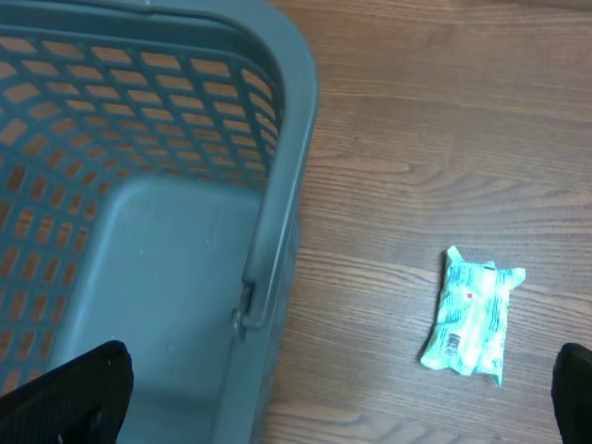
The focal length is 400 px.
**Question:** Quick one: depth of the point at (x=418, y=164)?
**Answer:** 46.9 cm

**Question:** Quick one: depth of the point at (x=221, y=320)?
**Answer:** 44.8 cm

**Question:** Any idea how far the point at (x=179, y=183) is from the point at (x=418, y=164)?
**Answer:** 28.4 cm

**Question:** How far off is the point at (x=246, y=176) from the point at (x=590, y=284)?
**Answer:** 39.1 cm

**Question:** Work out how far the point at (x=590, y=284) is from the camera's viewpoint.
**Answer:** 40.2 cm

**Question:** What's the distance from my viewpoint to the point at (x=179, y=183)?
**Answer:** 48.7 cm

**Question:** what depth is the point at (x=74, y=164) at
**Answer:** 42.3 cm

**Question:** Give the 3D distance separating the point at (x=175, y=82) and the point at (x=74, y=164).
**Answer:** 18.7 cm

